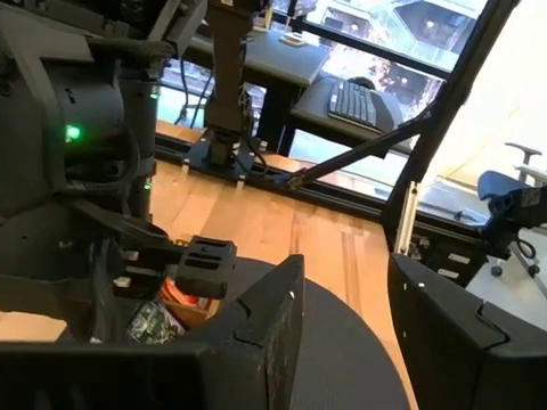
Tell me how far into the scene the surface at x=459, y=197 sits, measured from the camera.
2.741 m
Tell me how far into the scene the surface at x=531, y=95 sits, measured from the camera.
2.747 m
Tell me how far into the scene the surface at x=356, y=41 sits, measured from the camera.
2.912 m
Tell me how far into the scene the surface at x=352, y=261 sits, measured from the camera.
0.617 m
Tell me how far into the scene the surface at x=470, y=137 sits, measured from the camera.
2.948 m
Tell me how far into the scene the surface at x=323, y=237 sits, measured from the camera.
0.653 m
